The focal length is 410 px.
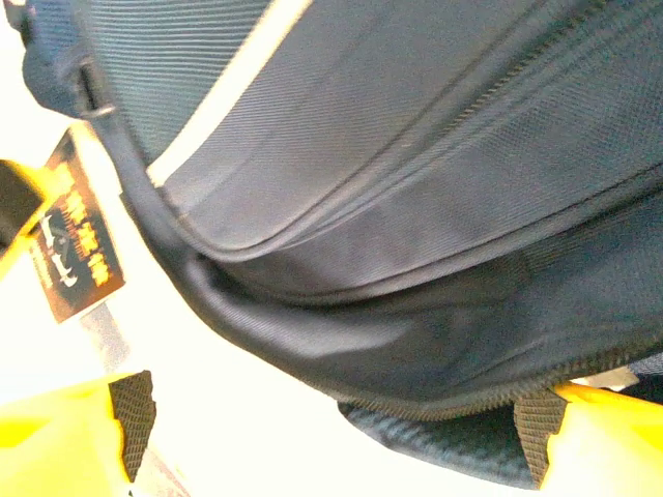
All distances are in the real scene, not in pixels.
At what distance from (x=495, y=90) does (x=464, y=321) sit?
0.212 ft

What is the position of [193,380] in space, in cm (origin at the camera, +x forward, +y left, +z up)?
(36.5, 12.3, -11.9)

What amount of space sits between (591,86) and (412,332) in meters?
0.08

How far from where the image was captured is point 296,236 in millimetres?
149

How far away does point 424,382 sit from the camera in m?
0.12

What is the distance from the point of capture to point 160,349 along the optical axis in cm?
39.1

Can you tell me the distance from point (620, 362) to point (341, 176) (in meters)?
0.09

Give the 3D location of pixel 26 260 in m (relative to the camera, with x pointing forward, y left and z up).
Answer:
(0.514, 0.387, -0.015)

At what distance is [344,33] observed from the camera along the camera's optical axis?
107mm

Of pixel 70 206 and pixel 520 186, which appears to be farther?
pixel 70 206

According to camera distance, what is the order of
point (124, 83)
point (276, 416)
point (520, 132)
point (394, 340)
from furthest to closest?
1. point (276, 416)
2. point (124, 83)
3. point (394, 340)
4. point (520, 132)

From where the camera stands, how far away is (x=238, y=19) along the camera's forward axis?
0.13m

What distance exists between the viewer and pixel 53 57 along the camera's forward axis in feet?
0.77

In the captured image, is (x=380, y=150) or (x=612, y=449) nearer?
(x=612, y=449)

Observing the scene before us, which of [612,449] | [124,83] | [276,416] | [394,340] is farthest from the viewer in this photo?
[276,416]

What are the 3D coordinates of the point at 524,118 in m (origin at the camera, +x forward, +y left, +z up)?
(0.092, -0.044, 0.030)

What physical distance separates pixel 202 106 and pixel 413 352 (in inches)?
4.60

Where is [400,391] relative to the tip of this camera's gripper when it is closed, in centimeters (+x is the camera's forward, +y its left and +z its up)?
(3.1, -2.0, -1.1)

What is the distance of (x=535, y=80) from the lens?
0.09m

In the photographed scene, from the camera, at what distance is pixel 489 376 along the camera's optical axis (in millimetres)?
108

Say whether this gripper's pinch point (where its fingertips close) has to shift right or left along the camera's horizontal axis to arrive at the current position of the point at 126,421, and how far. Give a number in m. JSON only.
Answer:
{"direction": "left", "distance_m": 0.043}

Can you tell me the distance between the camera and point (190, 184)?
0.550 feet

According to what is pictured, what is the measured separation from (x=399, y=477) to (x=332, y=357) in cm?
14.1

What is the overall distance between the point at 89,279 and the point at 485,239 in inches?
16.66

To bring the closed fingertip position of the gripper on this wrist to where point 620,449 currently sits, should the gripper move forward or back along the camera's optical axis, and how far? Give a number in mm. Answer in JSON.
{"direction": "back", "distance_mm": 32}

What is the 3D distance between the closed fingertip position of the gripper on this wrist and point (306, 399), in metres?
0.19

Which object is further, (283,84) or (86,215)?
(86,215)
